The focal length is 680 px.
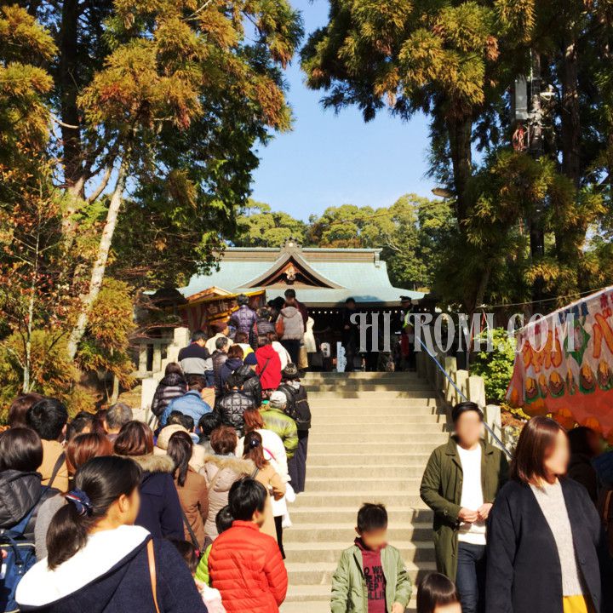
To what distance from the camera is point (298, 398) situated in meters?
8.19

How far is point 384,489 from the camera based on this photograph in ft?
27.4

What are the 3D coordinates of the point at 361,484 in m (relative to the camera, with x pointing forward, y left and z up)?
(8.41, -0.68, -2.20)

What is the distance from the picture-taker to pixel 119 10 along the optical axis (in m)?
11.5

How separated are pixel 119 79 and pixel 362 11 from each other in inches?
158

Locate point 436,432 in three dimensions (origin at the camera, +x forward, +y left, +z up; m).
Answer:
(9.96, -1.90, -1.85)

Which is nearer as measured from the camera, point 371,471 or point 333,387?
point 371,471

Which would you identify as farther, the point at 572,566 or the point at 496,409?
the point at 496,409

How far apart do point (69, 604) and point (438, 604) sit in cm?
183

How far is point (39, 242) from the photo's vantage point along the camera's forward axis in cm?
1112

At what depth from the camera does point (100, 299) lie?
36.9ft

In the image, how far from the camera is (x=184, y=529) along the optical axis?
4.19 meters

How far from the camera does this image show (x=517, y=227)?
69.1 feet

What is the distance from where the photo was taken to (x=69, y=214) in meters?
11.1

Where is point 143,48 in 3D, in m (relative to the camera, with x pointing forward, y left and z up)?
(11.51, 2.76, 4.38)

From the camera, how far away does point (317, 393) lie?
11.8 meters

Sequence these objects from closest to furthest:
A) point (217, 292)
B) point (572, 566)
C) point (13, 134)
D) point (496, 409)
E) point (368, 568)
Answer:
point (572, 566), point (368, 568), point (496, 409), point (13, 134), point (217, 292)

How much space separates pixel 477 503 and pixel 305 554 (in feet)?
9.87

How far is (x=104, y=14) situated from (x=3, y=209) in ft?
20.7

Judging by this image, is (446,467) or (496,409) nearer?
(446,467)

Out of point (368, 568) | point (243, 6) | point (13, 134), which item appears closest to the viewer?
point (368, 568)

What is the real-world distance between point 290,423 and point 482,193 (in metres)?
5.57

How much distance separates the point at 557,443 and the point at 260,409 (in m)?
5.35
